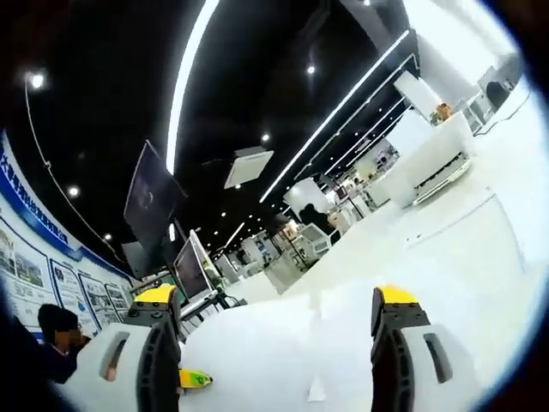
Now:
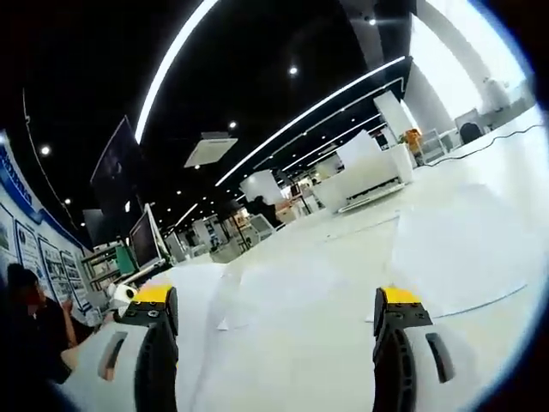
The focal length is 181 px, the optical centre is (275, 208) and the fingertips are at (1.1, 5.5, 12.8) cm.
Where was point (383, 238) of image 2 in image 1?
[492, 226]
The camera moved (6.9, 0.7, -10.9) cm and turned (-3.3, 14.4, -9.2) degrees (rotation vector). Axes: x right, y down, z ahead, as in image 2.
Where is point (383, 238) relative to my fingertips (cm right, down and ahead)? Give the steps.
In image 1: (492, 226)
Lens distortion: too large to triangulate
Estimated depth ≈ 28.5 cm
Right of the camera ≈ 19.6 cm
Down from the camera ≈ 5.4 cm
Offset = (right, down, depth) - fingertips = (19.6, 5.4, 28.5) - (1.1, 5.5, 12.8) = (18.5, -0.1, 15.7) cm
Is that point where the fingertips would close? no
